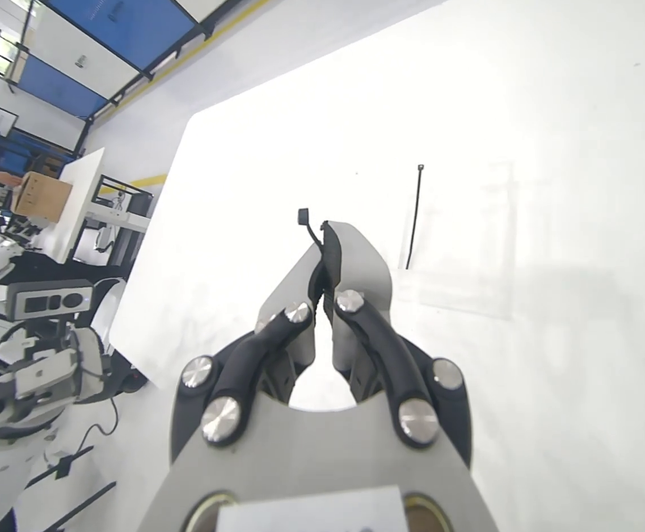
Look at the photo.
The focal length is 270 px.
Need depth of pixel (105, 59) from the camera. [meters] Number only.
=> 2.797
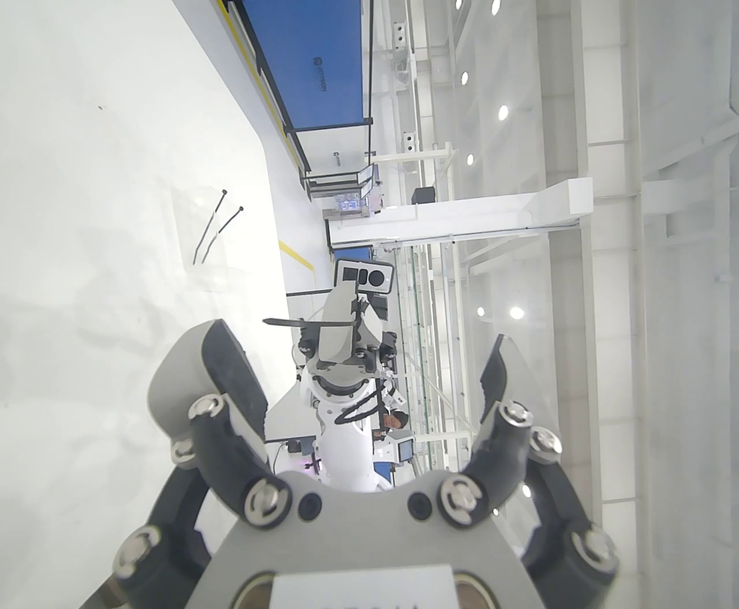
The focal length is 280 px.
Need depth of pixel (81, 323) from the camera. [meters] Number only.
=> 0.183
